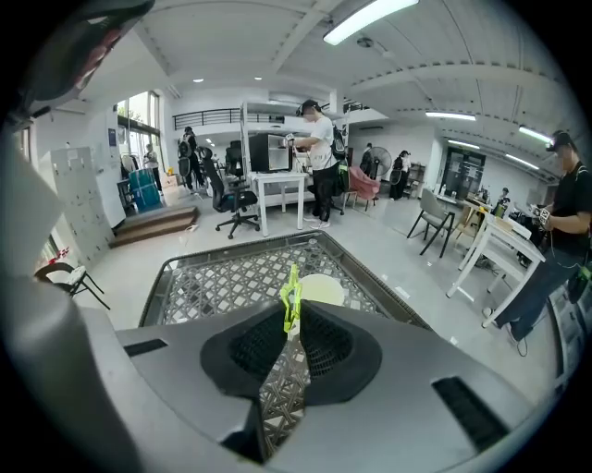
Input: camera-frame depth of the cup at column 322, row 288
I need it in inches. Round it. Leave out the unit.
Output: 9
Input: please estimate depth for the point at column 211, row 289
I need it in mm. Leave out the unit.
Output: 324
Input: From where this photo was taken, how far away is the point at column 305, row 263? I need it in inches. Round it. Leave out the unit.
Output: 17
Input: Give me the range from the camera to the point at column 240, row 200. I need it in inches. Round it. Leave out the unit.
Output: 64
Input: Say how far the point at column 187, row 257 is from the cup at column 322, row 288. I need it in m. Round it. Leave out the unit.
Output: 0.45
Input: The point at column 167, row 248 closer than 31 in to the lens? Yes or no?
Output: No.
